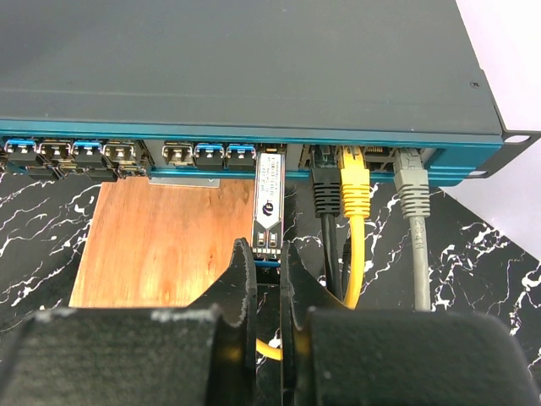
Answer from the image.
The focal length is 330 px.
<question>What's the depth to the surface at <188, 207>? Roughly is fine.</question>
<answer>46 centimetres</answer>
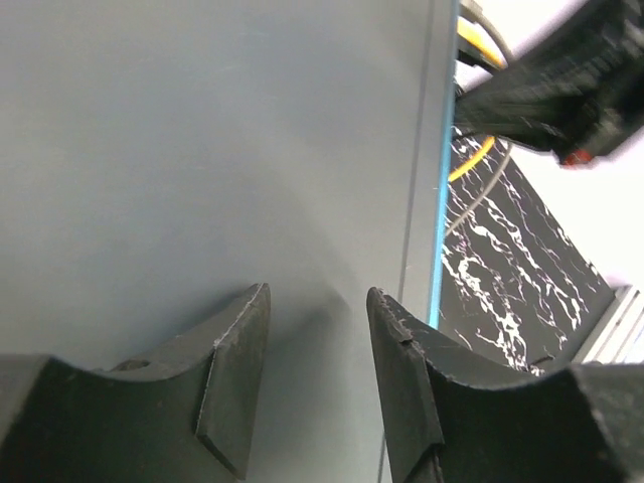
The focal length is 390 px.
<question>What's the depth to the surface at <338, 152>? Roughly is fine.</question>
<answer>19 centimetres</answer>
